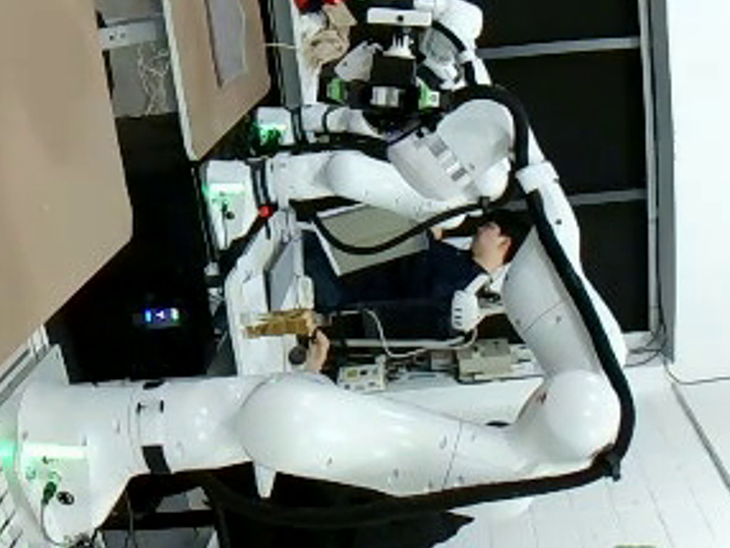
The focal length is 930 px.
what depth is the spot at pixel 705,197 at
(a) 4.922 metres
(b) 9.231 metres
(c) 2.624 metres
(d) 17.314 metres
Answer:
(a)
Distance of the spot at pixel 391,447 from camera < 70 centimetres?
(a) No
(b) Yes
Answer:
(a)
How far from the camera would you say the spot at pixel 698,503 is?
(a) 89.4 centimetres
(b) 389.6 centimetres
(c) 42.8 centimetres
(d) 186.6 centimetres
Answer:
(b)
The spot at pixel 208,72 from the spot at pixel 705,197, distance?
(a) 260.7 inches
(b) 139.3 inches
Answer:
(b)
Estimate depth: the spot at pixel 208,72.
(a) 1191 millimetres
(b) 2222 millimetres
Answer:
(b)
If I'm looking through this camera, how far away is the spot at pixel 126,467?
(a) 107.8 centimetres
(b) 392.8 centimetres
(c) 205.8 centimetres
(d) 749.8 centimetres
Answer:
(a)
